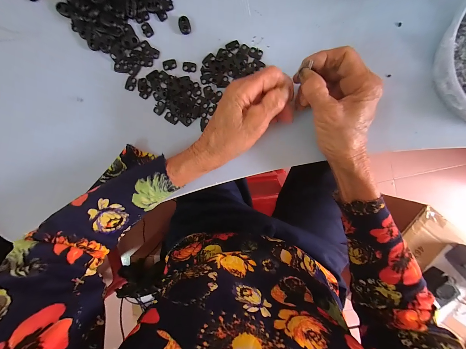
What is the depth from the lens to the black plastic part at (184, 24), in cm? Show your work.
Edges: (182, 15), (187, 34)
Actual span parallel to the image plane ≈ 2.6 cm
Span in pixels = √((187 − 182)² + (34 − 15)²) = 20 px
Focal length ≈ 200 px
Distance from the camera = focal length × actual span ÷ span in pixels = 200 × 2.6 ÷ 20 = 26.0 cm
